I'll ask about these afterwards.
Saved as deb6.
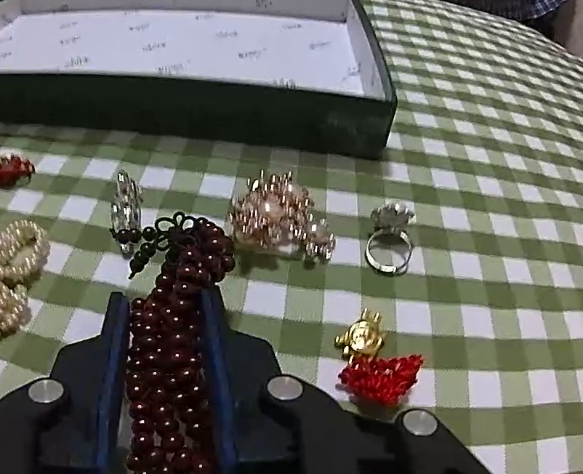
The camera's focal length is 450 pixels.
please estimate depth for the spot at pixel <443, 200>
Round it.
~22 cm
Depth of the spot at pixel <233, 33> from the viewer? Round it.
~33 cm
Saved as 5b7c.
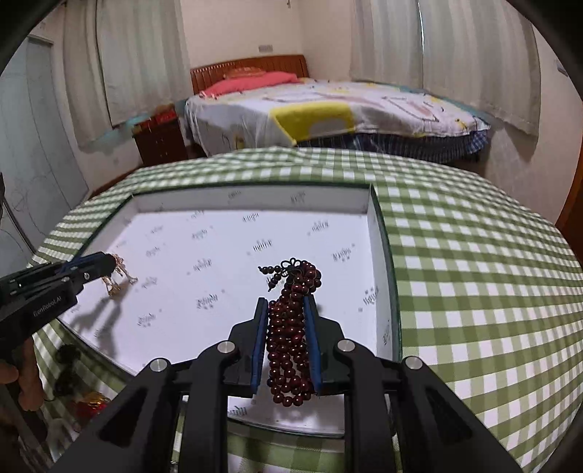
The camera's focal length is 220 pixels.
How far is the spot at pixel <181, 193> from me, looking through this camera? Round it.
~26 cm
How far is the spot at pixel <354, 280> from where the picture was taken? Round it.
~17 cm
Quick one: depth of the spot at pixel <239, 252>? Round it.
~21 cm
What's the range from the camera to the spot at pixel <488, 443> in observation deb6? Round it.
~13 cm
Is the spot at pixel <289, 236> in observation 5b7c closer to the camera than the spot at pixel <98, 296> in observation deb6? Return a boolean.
false
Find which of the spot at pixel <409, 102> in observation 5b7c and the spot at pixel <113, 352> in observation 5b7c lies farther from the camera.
the spot at pixel <409, 102> in observation 5b7c
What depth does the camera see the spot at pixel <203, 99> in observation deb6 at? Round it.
~21 cm
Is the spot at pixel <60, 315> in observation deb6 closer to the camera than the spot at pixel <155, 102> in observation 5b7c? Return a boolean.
true
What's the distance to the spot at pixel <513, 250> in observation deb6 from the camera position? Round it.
~20 cm
